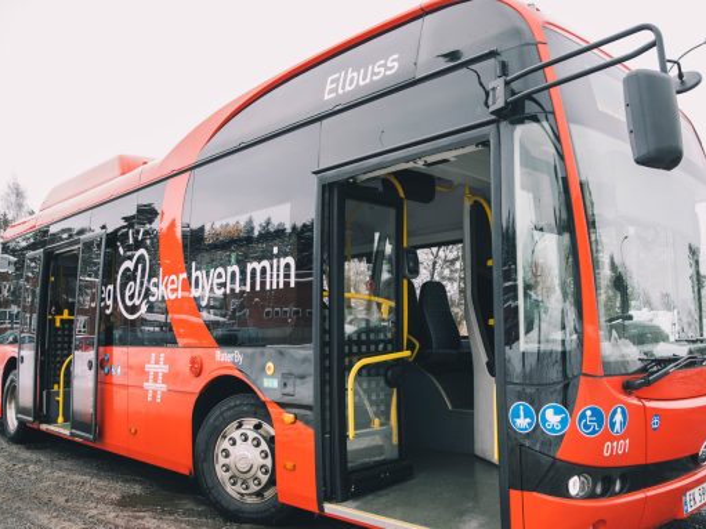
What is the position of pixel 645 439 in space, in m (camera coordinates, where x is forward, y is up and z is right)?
(2.88, -0.88, 1.48)

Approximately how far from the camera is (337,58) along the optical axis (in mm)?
4380

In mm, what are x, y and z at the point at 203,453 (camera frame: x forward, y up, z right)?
(4791, -1511, -1185)

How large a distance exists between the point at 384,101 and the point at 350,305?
4.64 feet

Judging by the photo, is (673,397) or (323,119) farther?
(323,119)

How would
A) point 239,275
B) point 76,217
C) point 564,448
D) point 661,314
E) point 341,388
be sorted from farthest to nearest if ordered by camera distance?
point 76,217 → point 239,275 → point 341,388 → point 661,314 → point 564,448

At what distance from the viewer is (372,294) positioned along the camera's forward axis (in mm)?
4324

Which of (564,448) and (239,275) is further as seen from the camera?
(239,275)

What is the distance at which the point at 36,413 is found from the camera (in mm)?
7593

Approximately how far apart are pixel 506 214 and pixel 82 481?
18.2 ft

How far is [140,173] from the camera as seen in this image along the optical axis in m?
6.35

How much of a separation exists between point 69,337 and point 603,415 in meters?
7.15

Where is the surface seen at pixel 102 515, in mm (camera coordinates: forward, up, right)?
(5045, -2091, -2071)

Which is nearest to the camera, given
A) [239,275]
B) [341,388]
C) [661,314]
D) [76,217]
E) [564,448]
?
[564,448]

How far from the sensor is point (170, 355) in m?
5.23

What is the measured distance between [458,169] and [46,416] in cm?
616

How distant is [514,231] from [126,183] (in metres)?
4.89

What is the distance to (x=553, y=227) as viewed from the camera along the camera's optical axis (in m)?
2.88

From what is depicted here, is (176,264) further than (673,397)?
Yes

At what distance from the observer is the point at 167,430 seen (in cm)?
522

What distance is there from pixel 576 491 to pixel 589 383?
1.71ft

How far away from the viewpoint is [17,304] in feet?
27.9

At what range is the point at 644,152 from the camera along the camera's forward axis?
8.18 feet
